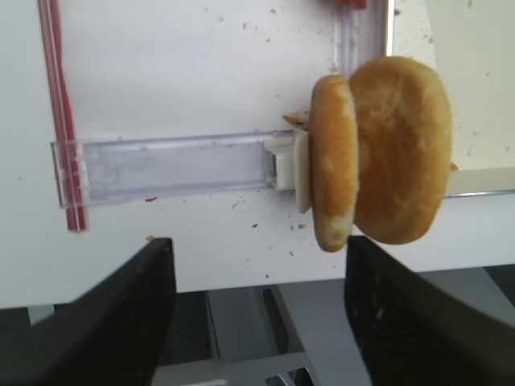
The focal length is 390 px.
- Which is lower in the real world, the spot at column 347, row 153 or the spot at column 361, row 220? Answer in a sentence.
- Of the spot at column 347, row 153 and the spot at column 361, row 220, the spot at column 361, row 220 is lower.
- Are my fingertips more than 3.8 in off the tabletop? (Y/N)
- Y.
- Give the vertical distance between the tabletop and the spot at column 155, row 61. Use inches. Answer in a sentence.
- The spot at column 155, row 61 is 0 in above the tabletop.
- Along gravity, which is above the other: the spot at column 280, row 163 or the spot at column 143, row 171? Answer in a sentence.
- The one that's higher is the spot at column 280, row 163.
